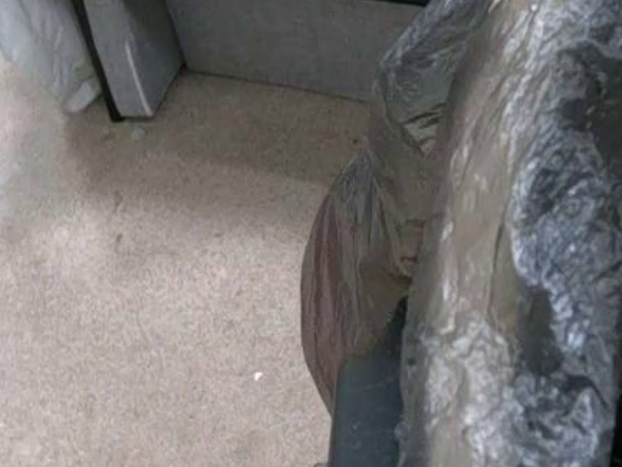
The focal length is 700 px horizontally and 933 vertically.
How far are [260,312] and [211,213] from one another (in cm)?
13.8

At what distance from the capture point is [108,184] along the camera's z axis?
0.878 metres

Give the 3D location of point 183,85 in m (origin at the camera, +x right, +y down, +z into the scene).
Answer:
(-0.170, -0.148, 0.975)

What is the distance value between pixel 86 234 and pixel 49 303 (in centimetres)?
8.2

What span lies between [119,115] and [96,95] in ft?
0.148

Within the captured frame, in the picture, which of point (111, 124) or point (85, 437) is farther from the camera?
point (111, 124)

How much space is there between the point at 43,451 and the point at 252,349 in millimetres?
204

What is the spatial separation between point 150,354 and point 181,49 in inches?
14.89

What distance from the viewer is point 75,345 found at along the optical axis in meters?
0.735

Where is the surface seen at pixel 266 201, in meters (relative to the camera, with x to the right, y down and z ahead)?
(-0.050, -0.026, 0.823)

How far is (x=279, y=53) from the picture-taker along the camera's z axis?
0.913m

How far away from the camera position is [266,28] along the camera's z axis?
897mm

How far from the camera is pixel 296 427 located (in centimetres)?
64.5

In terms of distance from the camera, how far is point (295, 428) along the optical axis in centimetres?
64.3

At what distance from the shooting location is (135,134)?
0.927 m

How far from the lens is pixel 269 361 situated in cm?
69.1

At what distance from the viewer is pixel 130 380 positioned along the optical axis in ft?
2.299

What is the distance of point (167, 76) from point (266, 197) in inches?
9.00

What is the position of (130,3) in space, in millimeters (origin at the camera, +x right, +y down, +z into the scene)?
(-215, -205, 872)
